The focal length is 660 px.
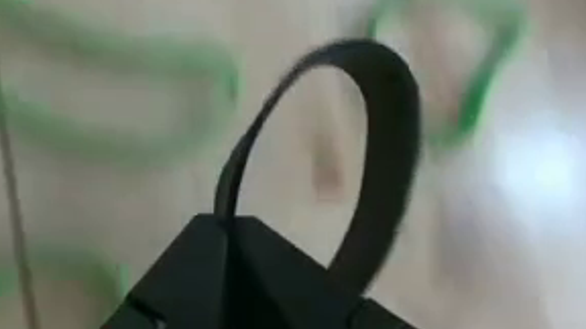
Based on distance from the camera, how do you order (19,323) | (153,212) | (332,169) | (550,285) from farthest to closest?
(550,285)
(332,169)
(153,212)
(19,323)

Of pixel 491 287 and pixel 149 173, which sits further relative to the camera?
pixel 491 287

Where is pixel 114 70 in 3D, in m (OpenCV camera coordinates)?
(-0.044, -0.023, 0.157)

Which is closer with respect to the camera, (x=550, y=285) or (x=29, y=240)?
(x=29, y=240)

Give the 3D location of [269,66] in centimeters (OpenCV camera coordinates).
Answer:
(-0.7, -2.7, 18.0)

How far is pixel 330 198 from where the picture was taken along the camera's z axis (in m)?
0.181

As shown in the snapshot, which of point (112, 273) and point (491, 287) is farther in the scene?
point (491, 287)

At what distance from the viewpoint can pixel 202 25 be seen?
0.565 ft

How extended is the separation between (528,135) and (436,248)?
55 millimetres

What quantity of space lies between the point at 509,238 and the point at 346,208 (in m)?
0.057

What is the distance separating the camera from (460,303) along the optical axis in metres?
0.196

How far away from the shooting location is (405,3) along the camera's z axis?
0.209 metres

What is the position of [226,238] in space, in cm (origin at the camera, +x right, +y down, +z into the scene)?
(-1.0, 1.1, 9.6)

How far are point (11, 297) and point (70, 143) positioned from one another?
37mm

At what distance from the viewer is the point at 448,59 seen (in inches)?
8.40

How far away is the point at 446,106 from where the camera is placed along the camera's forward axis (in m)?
0.209

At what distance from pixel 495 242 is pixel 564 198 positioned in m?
0.034

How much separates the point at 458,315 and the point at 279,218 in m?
0.060

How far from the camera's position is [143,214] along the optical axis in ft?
0.504

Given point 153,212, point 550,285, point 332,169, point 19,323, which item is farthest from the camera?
point 550,285

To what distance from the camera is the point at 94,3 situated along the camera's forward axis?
15.8cm

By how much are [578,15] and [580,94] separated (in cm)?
3.0

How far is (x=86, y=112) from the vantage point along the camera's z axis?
5.96 inches
